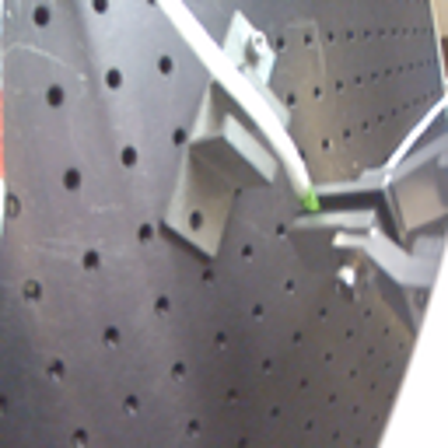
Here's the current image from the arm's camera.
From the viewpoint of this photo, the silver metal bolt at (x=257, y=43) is 17.8 centimeters away.
